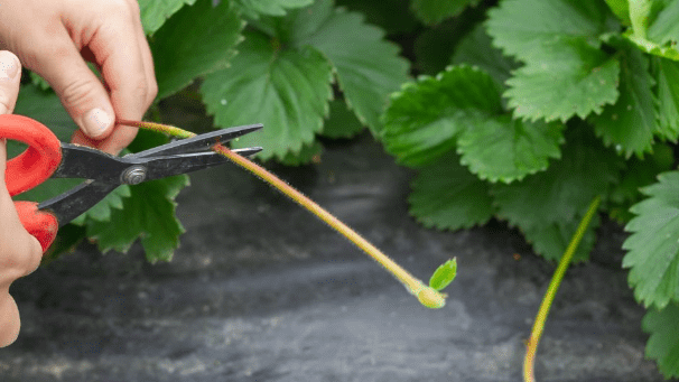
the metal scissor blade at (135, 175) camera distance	20.9 inches.
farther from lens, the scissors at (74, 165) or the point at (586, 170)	The point at (586, 170).
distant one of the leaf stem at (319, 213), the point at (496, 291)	The point at (496, 291).
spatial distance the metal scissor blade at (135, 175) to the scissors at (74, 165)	1.1 inches.
